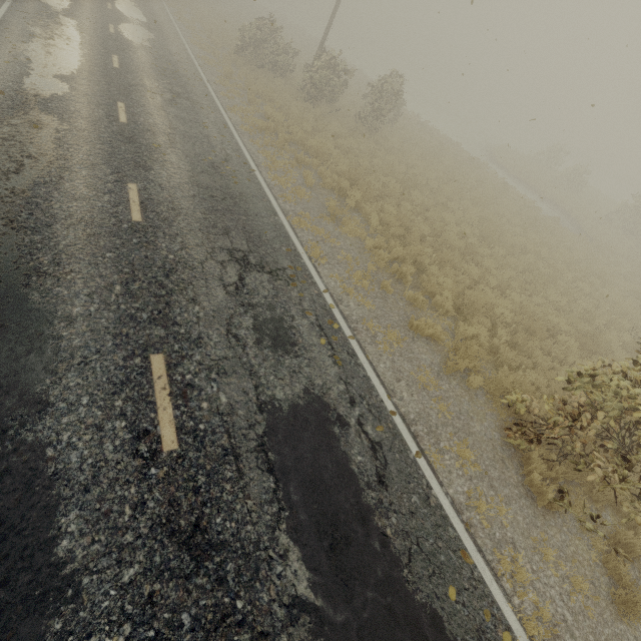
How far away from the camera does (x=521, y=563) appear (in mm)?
4895

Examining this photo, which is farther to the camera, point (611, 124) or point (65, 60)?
point (611, 124)

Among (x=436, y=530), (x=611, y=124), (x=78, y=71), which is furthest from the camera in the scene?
(x=611, y=124)

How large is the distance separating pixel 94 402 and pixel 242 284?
3.28 m

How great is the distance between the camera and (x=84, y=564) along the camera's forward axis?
124 inches

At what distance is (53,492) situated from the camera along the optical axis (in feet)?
11.2

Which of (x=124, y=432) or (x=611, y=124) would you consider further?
(x=611, y=124)

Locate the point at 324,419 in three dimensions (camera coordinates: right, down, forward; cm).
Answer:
(6, 158, 514)

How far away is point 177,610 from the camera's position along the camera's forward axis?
3.14m

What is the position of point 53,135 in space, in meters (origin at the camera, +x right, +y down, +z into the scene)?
(-6.51, -4.51, 7.82)

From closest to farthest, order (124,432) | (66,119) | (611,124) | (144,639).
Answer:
1. (144,639)
2. (124,432)
3. (66,119)
4. (611,124)

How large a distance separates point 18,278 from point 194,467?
13.4 ft

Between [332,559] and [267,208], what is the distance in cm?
815

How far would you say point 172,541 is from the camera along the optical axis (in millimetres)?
3473

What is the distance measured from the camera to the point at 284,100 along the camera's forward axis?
17.1 meters

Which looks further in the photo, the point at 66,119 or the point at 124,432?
the point at 66,119

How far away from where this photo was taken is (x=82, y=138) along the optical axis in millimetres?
8125

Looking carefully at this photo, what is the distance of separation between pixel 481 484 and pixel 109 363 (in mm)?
6305

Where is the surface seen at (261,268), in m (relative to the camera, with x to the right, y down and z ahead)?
(-1.30, -1.15, 7.14)

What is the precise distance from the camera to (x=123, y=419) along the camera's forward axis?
13.5ft

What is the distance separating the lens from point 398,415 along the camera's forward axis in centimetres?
580

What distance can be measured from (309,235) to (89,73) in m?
9.80

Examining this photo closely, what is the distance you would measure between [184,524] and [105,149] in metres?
8.93
